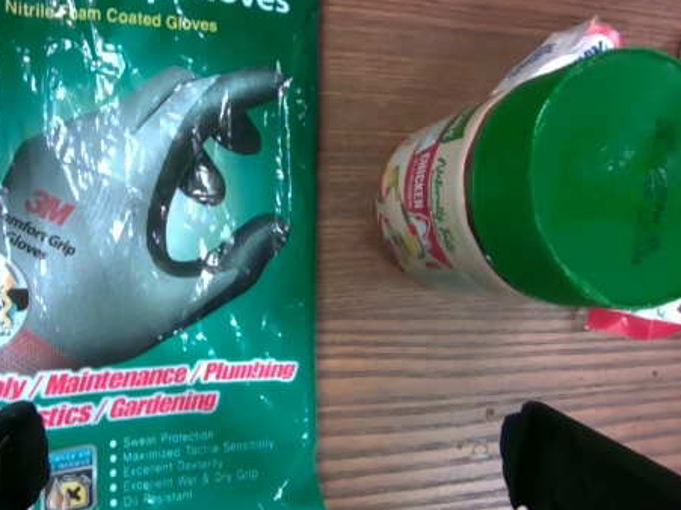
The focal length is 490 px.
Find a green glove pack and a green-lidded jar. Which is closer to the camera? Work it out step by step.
Green glove pack: pixel (107, 101), depth ≈ 15.5 cm
Green-lidded jar: pixel (574, 198), depth ≈ 11.8 cm
Depths: 11.8 < 15.5
Closer to the camera: green-lidded jar
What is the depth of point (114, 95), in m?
0.16
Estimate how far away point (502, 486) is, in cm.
20.9
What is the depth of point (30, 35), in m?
0.15
